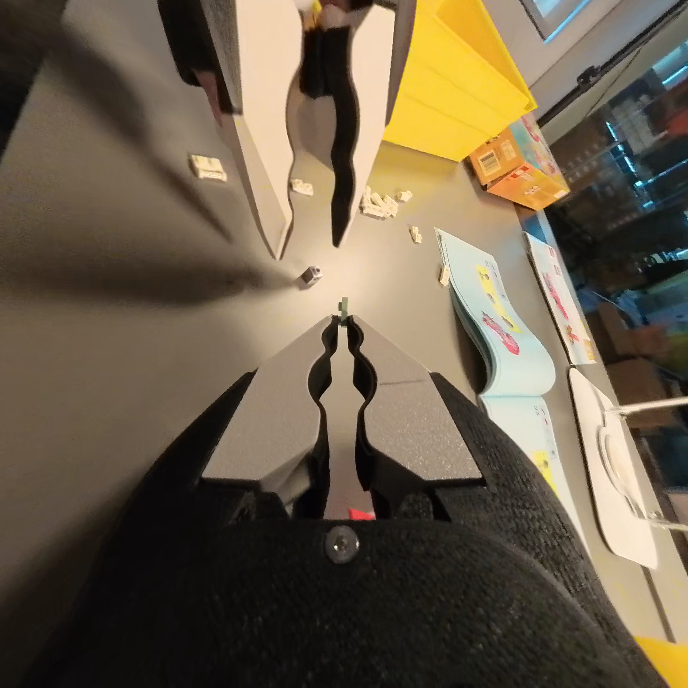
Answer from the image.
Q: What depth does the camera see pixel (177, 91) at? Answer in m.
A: 0.183 metres
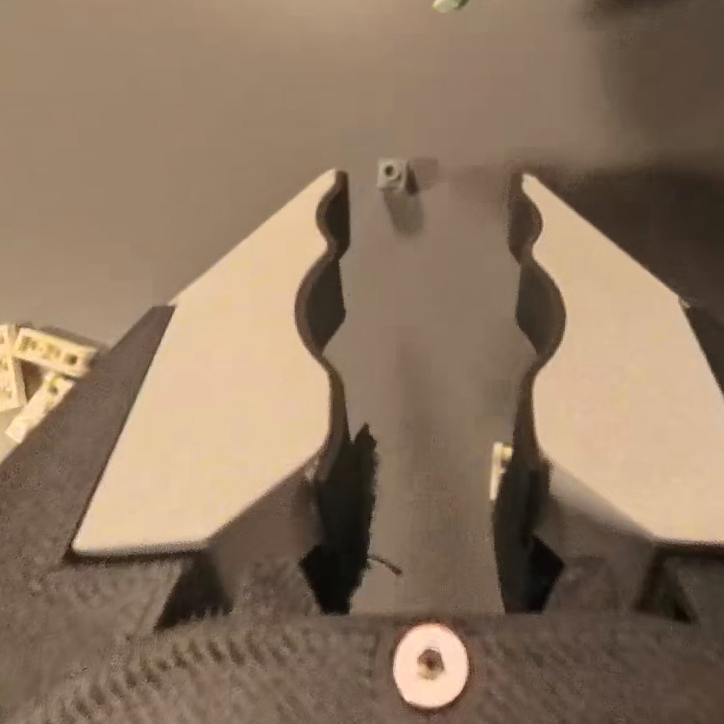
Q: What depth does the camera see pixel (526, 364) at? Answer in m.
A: 0.168 metres
